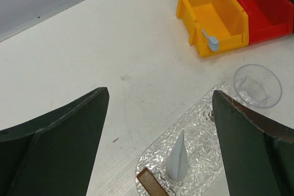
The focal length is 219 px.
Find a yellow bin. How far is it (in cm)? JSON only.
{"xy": [229, 38], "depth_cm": 47.8}
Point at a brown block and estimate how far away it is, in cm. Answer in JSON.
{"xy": [151, 182], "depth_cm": 29.1}
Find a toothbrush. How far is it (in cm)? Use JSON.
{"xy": [211, 39], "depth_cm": 44.5}
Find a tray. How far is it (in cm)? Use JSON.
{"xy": [198, 127], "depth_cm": 41.5}
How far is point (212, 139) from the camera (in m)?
0.404
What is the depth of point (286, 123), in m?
0.429
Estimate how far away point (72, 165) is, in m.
0.096
